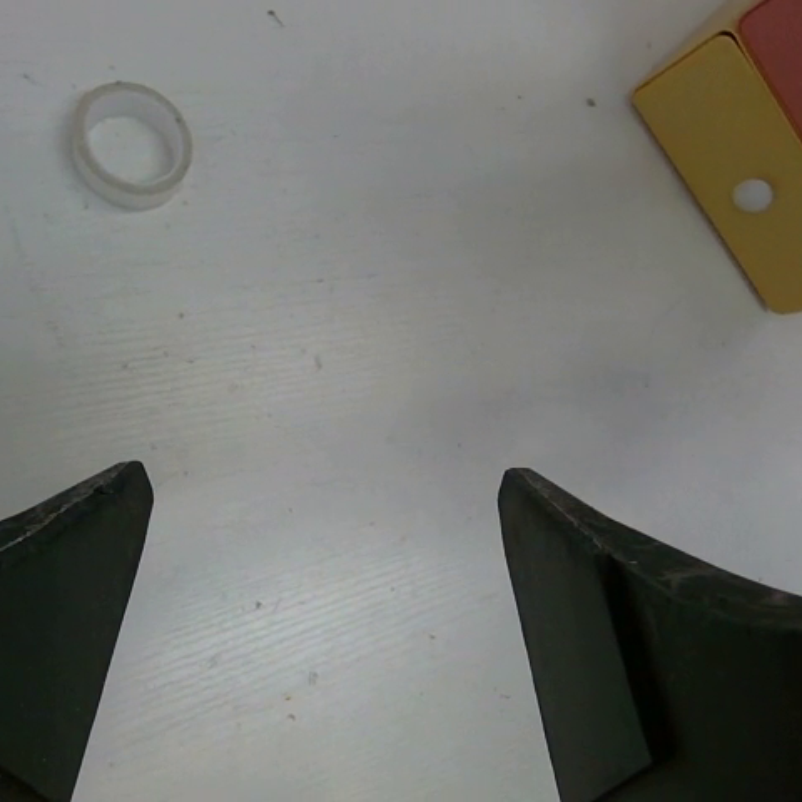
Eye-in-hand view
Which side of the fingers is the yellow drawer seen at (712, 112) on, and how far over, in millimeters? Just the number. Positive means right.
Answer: 221
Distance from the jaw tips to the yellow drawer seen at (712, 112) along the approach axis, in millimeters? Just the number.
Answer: 299
